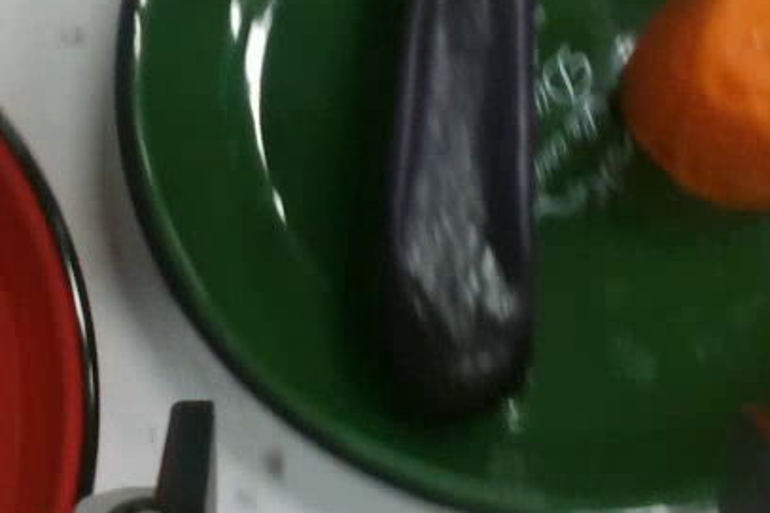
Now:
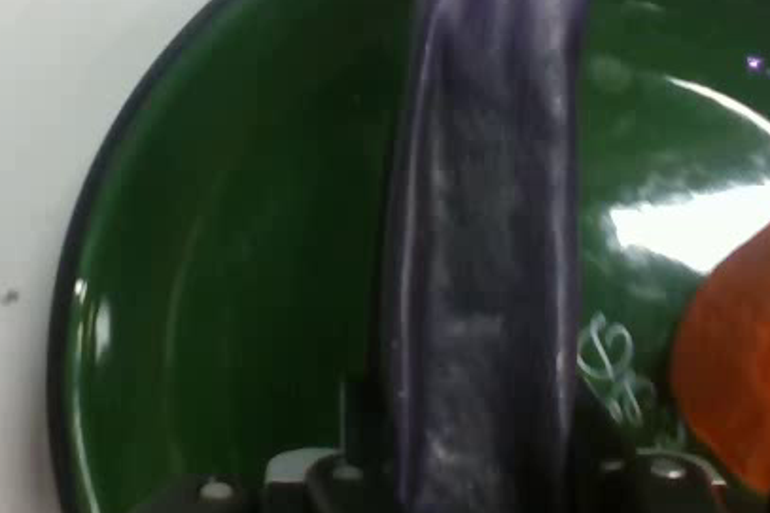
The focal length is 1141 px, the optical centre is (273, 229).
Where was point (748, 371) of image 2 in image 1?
[676, 68]
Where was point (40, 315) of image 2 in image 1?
[106, 57]
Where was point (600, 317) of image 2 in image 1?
[567, 51]
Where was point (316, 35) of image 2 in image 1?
out of view
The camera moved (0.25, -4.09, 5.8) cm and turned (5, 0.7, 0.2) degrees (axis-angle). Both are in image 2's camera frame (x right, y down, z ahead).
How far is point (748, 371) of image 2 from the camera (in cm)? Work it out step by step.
Match in image 1: (676, 68)
Lens distortion: small
Without the rotation = (676, 68) rotated by (-5, -0.7, -0.2) degrees = (657, 168)
Disparity in y = 168 - 371 = -203 px
Pixels from centre = 168 - 229 = -61 px
Depth = (focal length × move down - pixels from centre × move ahead) / disparity = (1141 × (-4.09) - (-61) × 5.8) / (-203) = (-4666.69 - (-353.8)) / (-203) = -4312.89 / (-203) = 21.2 cm
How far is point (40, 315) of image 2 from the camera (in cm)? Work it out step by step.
Match in image 1: (106, 57)
Lens distortion: small
Without the rotation = (106, 57) rotated by (-5, -0.7, -0.2) degrees = (93, 158)
Disparity in y = 158 - 315 = -157 px
Pixels from centre = 158 - 229 = -71 px
Depth = (focal length × move down - pixels from centre × move ahead) / disparity = (1141 × (-4.09) - (-71) × 5.8) / (-157) = (-4666.69 - (-411.8)) / (-157) = -4254.89 / (-157) = 27.1 cm
